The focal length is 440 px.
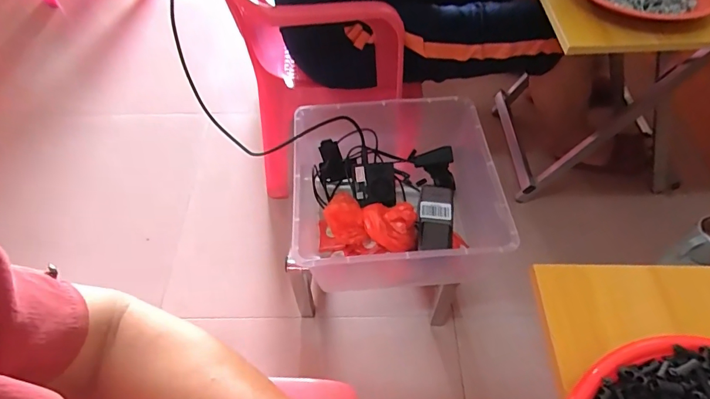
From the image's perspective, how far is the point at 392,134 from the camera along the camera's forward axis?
792 mm

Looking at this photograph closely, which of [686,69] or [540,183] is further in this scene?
[540,183]

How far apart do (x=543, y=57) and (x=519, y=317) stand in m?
0.487

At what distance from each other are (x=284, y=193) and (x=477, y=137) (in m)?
0.479

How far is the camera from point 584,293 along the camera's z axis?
14.97 inches

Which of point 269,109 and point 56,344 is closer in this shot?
point 56,344

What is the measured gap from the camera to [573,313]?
14.85 inches

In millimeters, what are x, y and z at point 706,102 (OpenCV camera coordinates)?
(681, -188, 849)

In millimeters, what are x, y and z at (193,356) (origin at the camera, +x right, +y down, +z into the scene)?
(-115, 112, 313)

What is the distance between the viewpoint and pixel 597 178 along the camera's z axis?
43.08 inches

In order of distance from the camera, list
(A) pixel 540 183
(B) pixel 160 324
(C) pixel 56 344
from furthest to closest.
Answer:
(A) pixel 540 183
(B) pixel 160 324
(C) pixel 56 344

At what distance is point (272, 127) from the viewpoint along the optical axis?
35.48 inches

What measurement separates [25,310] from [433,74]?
699 millimetres

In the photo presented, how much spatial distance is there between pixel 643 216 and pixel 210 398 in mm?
1125

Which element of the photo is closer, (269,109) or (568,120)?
(269,109)

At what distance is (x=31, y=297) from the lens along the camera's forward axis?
0.887 ft

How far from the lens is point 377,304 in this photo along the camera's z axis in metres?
0.884

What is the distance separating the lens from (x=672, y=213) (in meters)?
1.069

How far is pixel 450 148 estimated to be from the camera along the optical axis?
0.818 meters

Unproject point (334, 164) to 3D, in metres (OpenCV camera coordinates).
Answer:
(-0.037, -0.063, 0.787)

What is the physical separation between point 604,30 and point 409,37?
0.287m

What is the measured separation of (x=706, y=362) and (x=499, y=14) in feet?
2.149

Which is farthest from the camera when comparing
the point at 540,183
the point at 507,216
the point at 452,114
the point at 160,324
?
the point at 540,183
